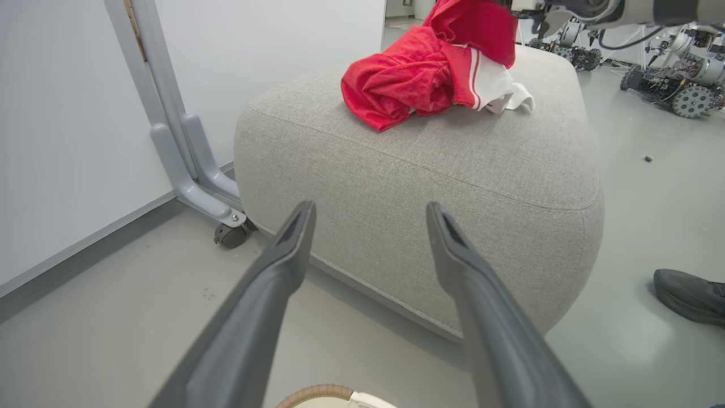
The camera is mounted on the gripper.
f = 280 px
Tell me the distance from the viewpoint to the surface at (467,220). Measure in metres. Reply in plain English.
The camera is 0.327 m from the surface at (467,220).
Tell me the distance from the viewpoint to the red-and-white garment at (408,85). Measure in metres. Reply in plain English.
The camera is 0.329 m from the red-and-white garment at (408,85).
Tell me the distance from the viewpoint to the surface at (401,384). Measure in metres. Reply in plain English.
The camera is 0.474 m from the surface at (401,384).
Tell me the distance from the viewpoint to the surface at (133,17). Measure in metres. Reply in plain English.
The camera is 0.499 m from the surface at (133,17).
Tell me the distance from the viewpoint to the surface at (325,130). Measure in metres. Reply in plain English.
The camera is 0.398 m from the surface at (325,130).
Tell me the distance from the viewpoint to the surface at (151,162). Measure in metres. Reply in plain English.
The camera is 0.621 m from the surface at (151,162).
what is distance of the surface at (230,45) to the camera
Measure in metres. Reply in plain English.
It's 0.677 m away.
Roughly how far is the surface at (401,384) from the red-and-white garment at (408,85) in the actual scene (metres)? Reply in plain English.
Close to 0.470 m.
